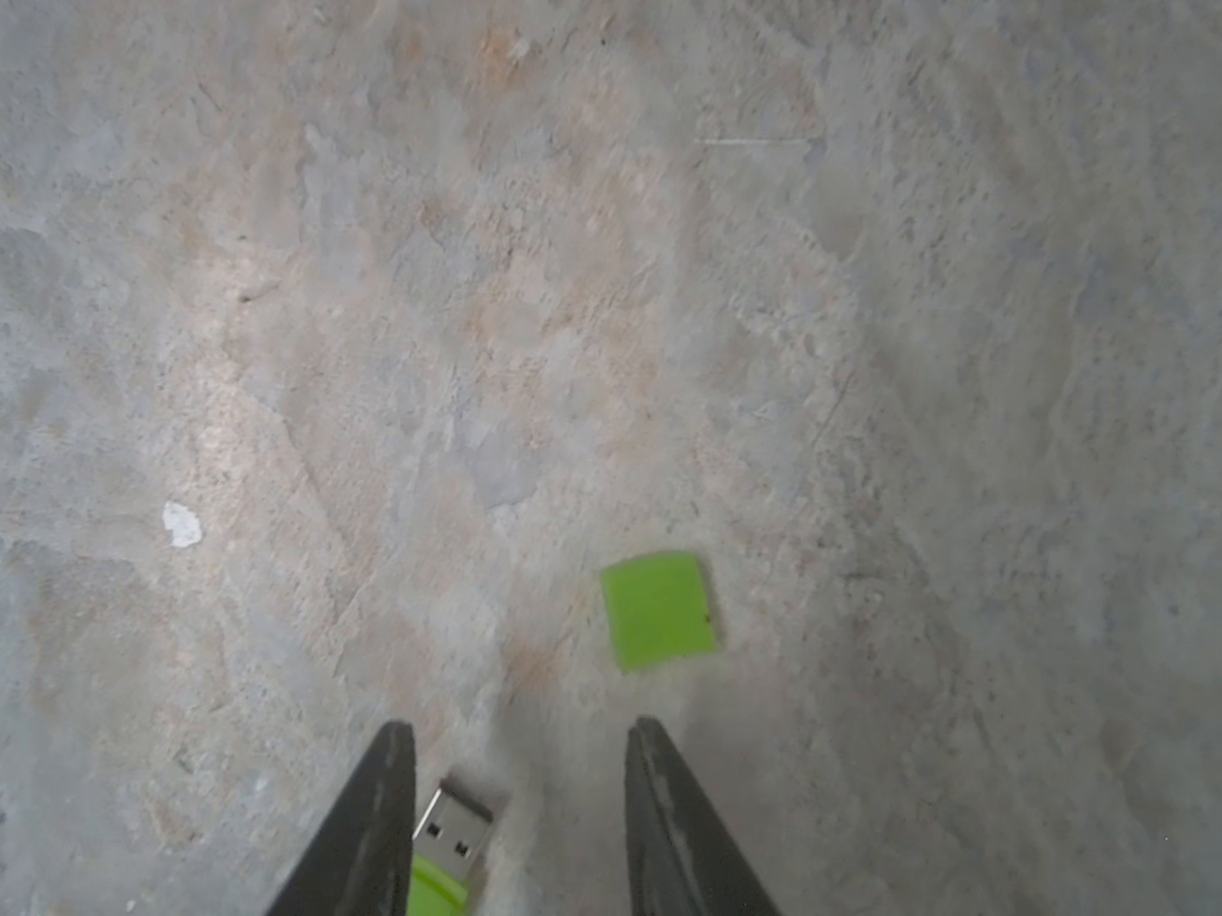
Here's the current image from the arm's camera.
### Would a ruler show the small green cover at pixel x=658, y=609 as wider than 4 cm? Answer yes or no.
no

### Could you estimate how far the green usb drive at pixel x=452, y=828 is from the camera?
It's 12.1 cm away.

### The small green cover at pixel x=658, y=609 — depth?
12.3 cm, roughly.

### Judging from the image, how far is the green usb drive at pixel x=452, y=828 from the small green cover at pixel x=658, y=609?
Straight line: 5.5 cm.

